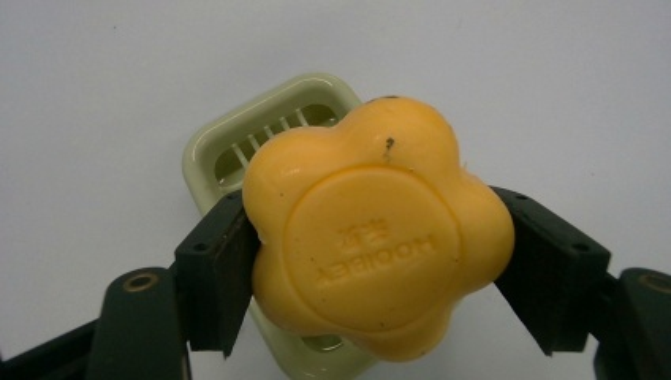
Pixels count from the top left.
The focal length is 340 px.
Depth comparison between the spot at pixel column 497, row 296 and the spot at pixel column 334, row 168: which is farther?
=> The spot at pixel column 497, row 296 lies farther out.
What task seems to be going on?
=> Moving soap to or from a dish
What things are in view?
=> A yellow-orange flower-shaped soap, a pale green slotted dish and dark gripper fingers are in view on a plain whitish surface.
distance camera the spot at pixel column 276, row 330
=> 12.8 centimeters, roughly.
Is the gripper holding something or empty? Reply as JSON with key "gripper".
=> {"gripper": "holding something"}
Compare the orange flower-shaped soap bar seen at column 377, row 230 with the spot at pixel column 611, row 233: which one is closer to the camera?
=> The nearer one is the orange flower-shaped soap bar seen at column 377, row 230.
